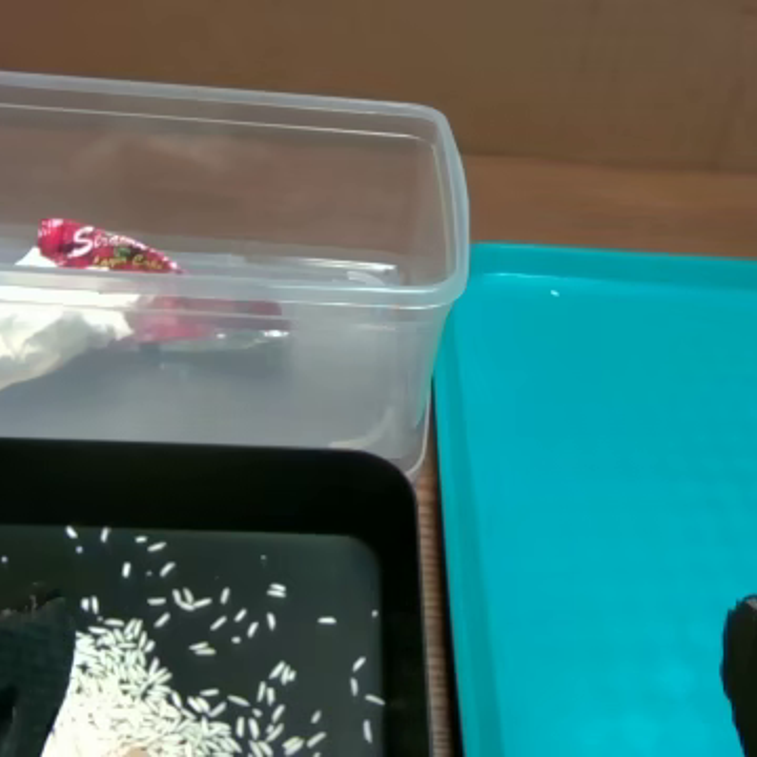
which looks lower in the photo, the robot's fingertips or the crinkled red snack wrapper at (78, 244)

The robot's fingertips

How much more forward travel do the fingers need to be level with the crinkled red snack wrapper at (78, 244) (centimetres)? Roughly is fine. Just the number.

26

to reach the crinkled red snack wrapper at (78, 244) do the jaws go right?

No

